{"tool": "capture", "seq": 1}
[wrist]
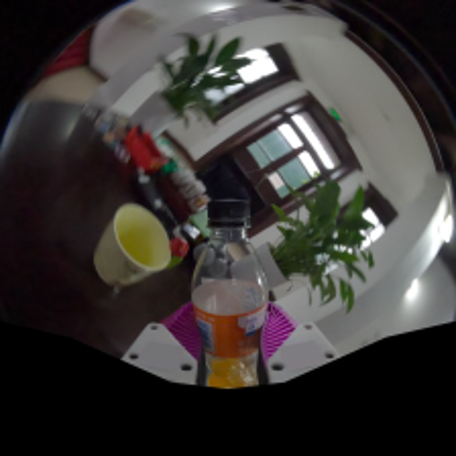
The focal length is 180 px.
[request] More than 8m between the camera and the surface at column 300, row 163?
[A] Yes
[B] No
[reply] B
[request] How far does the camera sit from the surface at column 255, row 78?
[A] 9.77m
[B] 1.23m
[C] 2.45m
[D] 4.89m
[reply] C
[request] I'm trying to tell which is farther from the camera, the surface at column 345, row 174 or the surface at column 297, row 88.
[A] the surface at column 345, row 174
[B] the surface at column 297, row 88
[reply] A
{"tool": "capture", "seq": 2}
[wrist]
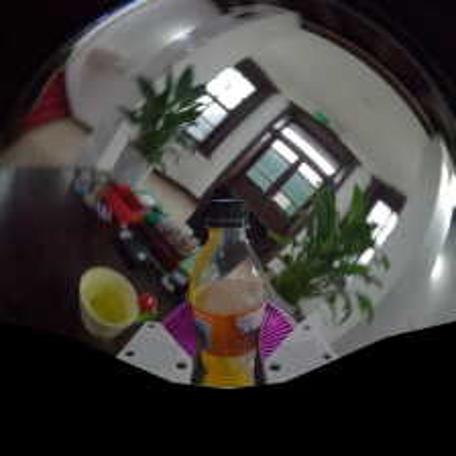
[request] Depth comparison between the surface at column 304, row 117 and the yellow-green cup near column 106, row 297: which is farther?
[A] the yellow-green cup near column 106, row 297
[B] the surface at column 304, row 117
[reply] B
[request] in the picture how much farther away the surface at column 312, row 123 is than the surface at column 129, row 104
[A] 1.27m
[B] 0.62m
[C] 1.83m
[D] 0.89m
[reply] C
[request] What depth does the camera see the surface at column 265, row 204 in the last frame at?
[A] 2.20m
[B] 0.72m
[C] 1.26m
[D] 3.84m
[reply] D
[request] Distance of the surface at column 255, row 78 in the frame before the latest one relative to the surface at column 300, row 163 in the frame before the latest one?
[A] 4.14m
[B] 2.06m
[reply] B
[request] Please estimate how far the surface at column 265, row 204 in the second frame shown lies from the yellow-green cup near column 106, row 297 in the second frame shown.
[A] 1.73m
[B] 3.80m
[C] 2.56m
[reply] B
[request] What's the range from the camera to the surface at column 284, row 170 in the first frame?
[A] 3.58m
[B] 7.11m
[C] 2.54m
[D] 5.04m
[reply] A
